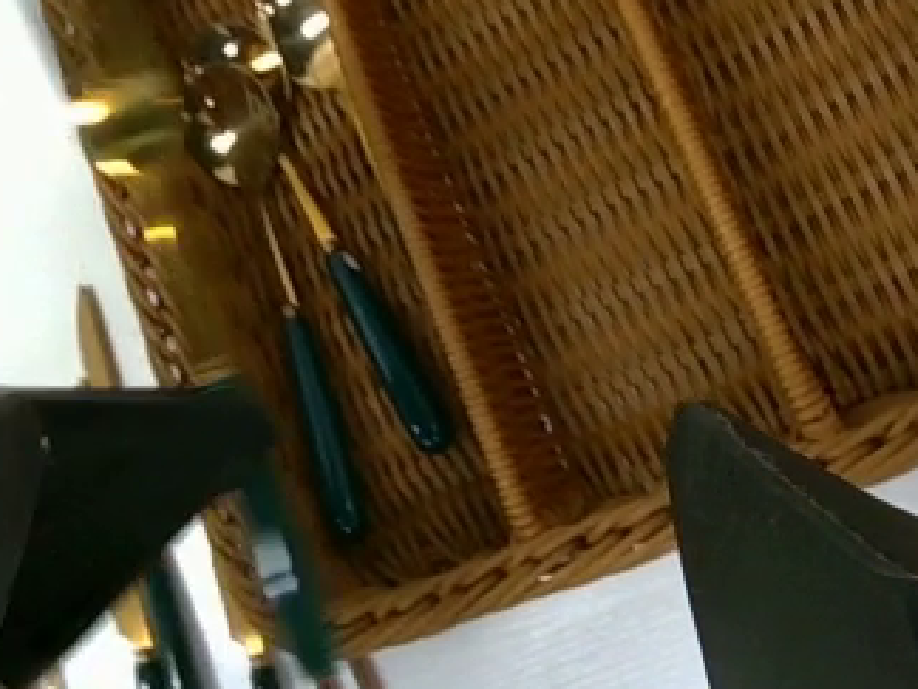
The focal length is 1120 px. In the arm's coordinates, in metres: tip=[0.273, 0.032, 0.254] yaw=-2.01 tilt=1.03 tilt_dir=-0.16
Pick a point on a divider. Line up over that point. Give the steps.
Divider: at (808, 406)
Going straight down, the gripper lands at: (669, 412)
Offset right in the picture ≈ 0.047 m
Offset up in the picture ≈ 0.002 m
Picture right, in the arm's axes = (cos(yaw), sin(yaw)) = (cos(-2.01), sin(-2.01)) = (-0.425, -0.905)
Picture up, in the arm's axes = (-sin(yaw), cos(yaw)) = (0.905, -0.425)
Move = offset right · picture right + offset up · picture up = 0.047 · (-0.425, -0.905) + 0.002 · (0.905, -0.425) = (-0.018, -0.043) m
Goal = tip + move = (0.273, 0.032) + (-0.018, -0.043) = (0.255, -0.011) m
Length of the move = √((-0.018)² + (-0.043)²) = 0.047 m
Already lined up (within 0.02 m)? 0.047 ≥ 0.02, so no
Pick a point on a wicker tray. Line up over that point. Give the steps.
Wicker tray: at (757, 111)
Going straight down, the gripper lands at: (669, 412)
Offset right in the picture ≈ 0.031 m
Offset up in the picture ≈ 0.096 m
Picture right, in the arm's axes = (cos(yaw), sin(yaw)) = (cos(-2.01), sin(-2.01)) = (-0.425, -0.905)
Picture up, in the arm's axes = (-sin(yaw), cos(yaw)) = (0.905, -0.425)
Move = offset right · picture right + offset up · picture up = 0.031 · (-0.425, -0.905) + 0.096 · (0.905, -0.425) = (0.074, -0.069) m
Goal = tip + move = (0.273, 0.032) + (0.074, -0.069) = (0.347, -0.037) m
Length of the move = √(0.074² + (-0.069)²) = 0.101 m
Already lined up (within 0.02 m)? 0.101 ≥ 0.02, so no
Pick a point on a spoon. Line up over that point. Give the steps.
Spoon: at (242, 123)
Going straight down, the gripper lands at: (669, 412)
Offset right in the picture ≈ -0.151 m
Offset up in the picture ≈ 0.106 m
Picture right, in the arm's axes = (cos(yaw), sin(yaw)) = (cos(-2.01), sin(-2.01)) = (-0.425, -0.905)
Picture up, in the arm's axes = (-sin(yaw), cos(yaw)) = (0.905, -0.425)
Move = offset right · picture right + offset up · picture up = -0.151 · (-0.425, -0.905) + 0.106 · (0.905, -0.425) = (0.160, 0.092) m
Goal = tip + move = (0.273, 0.032) + (0.160, 0.092) = (0.433, 0.124) m
Length of the move = √(0.160² + 0.092²) = 0.185 m
Already lined up (within 0.02 m)? 0.185 ≥ 0.02, so no
